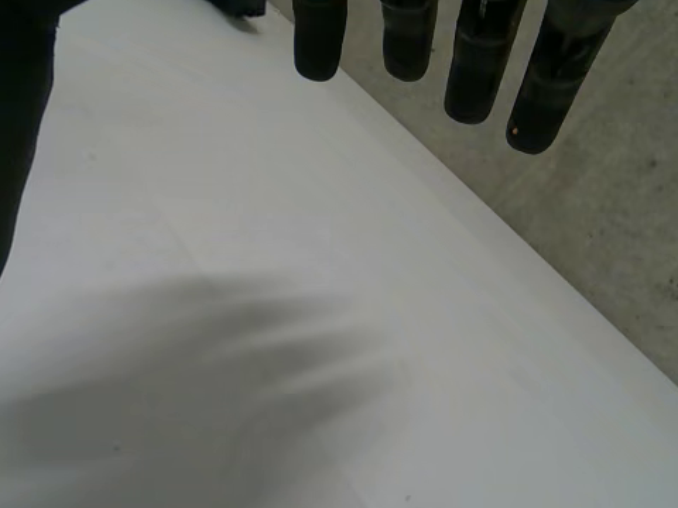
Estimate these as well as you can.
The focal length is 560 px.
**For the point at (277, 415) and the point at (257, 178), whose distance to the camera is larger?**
the point at (257, 178)

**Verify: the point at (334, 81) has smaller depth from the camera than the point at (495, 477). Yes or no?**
no

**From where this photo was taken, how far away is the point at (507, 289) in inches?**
19.4 in

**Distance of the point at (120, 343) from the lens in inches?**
7.3 in

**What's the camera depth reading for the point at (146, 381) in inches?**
7.1 in

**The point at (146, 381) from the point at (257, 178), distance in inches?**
7.8 in

